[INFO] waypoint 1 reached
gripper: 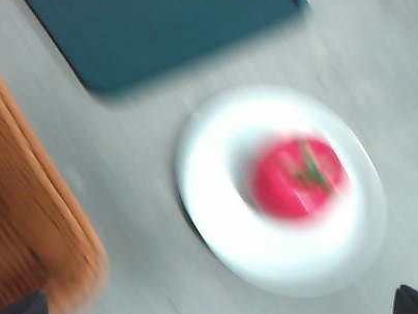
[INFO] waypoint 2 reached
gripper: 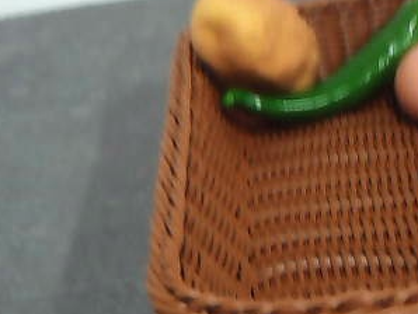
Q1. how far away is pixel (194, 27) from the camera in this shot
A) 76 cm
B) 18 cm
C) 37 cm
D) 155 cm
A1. C)

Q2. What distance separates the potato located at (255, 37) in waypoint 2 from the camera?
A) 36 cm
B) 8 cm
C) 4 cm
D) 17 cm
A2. A)

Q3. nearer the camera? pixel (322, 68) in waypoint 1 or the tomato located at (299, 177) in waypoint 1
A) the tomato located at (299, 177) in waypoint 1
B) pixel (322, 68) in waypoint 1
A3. A)

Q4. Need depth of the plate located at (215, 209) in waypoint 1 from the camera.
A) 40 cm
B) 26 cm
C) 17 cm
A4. A)

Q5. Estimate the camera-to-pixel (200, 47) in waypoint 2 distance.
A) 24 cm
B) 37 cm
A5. B)

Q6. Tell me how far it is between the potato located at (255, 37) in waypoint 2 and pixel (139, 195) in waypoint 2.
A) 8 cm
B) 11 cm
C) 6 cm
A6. B)

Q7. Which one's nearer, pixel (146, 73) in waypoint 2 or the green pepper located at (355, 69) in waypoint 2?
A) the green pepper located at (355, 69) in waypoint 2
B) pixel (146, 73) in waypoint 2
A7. A)

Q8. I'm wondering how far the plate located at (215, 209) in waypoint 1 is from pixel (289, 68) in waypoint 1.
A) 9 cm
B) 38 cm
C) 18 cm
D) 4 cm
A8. C)

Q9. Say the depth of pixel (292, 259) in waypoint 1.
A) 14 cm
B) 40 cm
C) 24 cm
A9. B)

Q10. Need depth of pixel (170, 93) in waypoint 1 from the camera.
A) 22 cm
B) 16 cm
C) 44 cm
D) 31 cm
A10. C)

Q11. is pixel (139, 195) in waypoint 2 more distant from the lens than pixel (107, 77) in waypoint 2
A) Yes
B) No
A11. B)

